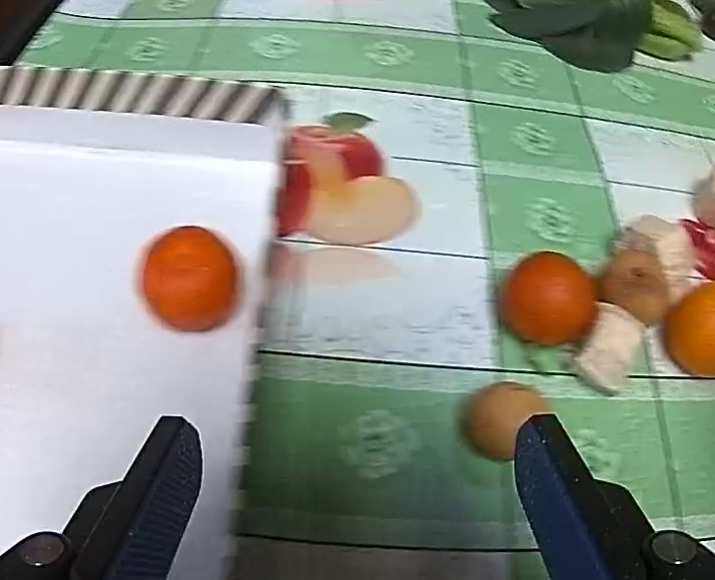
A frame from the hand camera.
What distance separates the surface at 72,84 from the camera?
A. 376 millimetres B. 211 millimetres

B

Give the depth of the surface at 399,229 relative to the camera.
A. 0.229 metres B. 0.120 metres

A

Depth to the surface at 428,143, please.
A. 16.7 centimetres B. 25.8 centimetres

B

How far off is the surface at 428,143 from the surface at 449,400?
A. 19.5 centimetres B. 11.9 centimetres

B

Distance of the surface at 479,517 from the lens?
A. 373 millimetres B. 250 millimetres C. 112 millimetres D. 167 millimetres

D

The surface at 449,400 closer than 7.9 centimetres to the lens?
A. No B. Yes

A

